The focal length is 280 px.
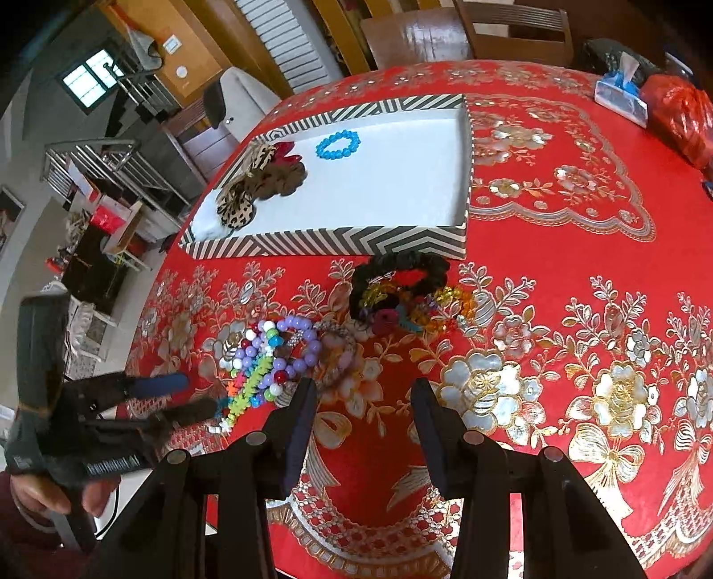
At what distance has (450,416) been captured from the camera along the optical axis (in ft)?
0.284

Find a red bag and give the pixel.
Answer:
(682, 120)

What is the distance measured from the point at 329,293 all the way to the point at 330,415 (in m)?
0.093

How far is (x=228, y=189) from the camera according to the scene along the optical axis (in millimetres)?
268

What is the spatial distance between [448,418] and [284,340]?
0.470 feet

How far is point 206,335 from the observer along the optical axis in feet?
0.816

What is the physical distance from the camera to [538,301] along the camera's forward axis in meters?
0.155

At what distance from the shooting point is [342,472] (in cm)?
15.5

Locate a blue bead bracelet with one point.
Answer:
[338, 144]

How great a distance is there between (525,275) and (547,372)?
68 millimetres

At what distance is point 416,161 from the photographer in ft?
0.799

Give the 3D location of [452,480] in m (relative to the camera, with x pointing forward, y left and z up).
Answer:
(0.060, -0.025, -0.043)

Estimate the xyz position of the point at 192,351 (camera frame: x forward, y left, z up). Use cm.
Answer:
(24.8, 17.5, -3.7)

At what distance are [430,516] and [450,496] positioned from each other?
0.097 meters

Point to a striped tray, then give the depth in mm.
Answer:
(329, 242), 207 mm

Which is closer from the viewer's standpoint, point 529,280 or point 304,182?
point 529,280

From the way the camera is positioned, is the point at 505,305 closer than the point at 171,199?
Yes

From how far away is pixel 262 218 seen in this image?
0.291 m

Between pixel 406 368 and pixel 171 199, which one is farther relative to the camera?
pixel 171 199

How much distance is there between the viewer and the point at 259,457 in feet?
0.229

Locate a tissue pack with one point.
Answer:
[619, 95]
